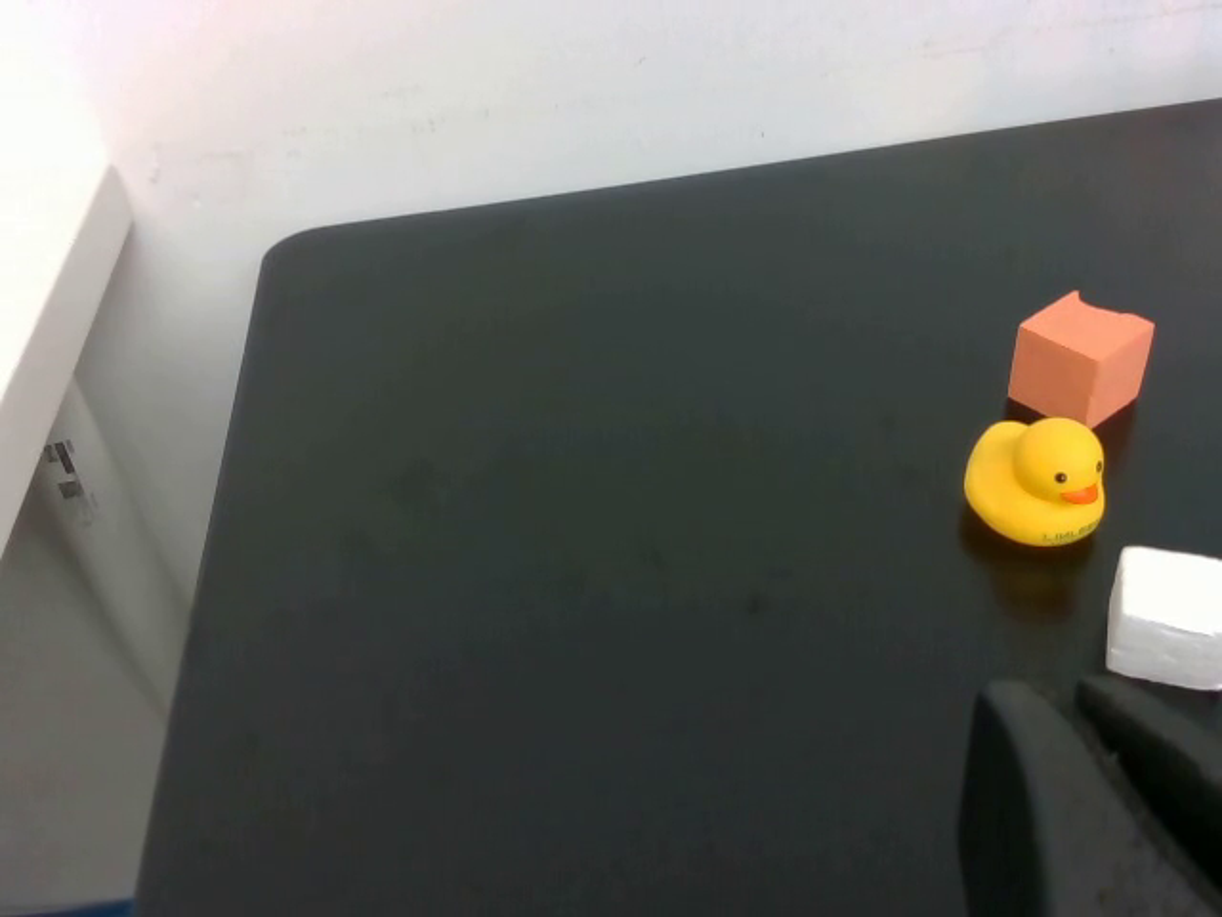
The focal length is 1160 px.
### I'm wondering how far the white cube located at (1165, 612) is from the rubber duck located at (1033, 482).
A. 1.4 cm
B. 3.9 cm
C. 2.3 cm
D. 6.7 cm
D.

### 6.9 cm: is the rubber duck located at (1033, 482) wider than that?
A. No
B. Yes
A.

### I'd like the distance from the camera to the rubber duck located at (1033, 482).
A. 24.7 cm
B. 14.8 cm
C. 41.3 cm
C.

